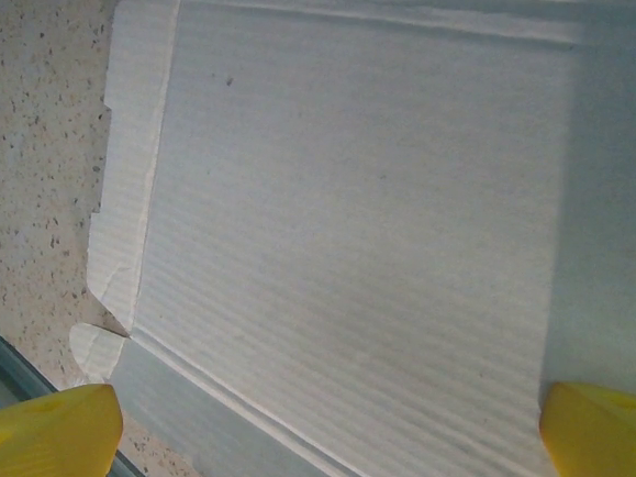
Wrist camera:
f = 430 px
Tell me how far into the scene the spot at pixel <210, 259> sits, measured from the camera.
14.2 centimetres
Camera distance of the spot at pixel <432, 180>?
10.2 centimetres
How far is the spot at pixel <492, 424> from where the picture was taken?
9.9 centimetres
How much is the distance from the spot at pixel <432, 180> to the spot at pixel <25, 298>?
20.5 centimetres
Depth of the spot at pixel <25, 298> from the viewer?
21.0 centimetres
